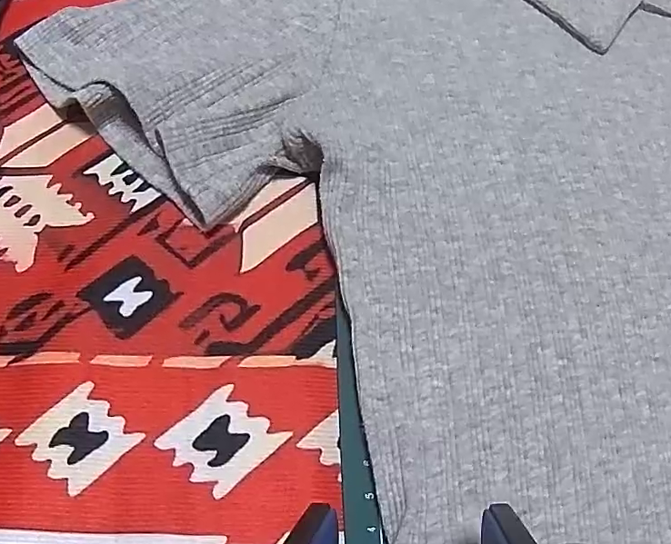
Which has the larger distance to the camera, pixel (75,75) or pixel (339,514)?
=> pixel (75,75)
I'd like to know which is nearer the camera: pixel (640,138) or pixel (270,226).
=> pixel (270,226)
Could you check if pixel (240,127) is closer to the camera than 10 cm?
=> nope
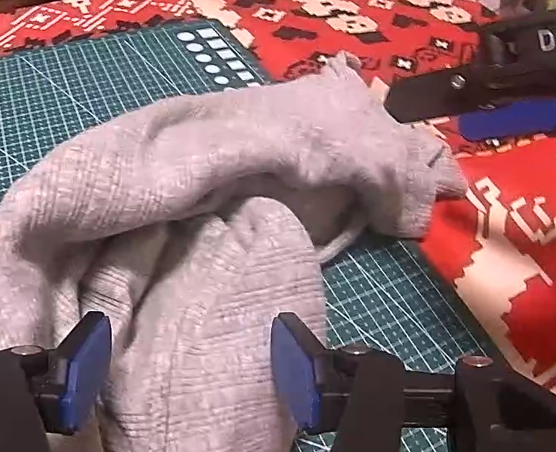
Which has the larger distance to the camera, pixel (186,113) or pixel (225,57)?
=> pixel (225,57)
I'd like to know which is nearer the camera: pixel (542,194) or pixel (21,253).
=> pixel (21,253)
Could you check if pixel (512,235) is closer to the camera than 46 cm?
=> yep
